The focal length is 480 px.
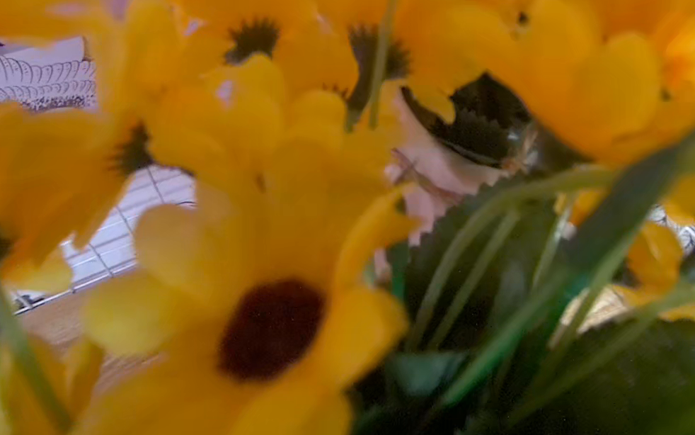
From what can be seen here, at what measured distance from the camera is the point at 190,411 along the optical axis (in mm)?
62

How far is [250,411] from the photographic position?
60 millimetres

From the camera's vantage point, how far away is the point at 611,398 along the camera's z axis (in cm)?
6.2

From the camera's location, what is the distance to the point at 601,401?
0.205 ft

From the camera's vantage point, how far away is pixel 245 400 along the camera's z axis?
6.2cm

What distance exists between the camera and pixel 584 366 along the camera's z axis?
2.47 inches
